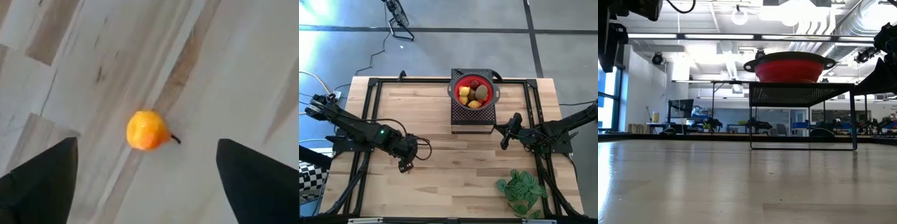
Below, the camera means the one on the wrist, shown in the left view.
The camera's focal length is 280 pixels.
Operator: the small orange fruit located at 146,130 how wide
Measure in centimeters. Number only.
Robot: 3.4
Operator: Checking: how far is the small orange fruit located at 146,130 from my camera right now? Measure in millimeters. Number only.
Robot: 207
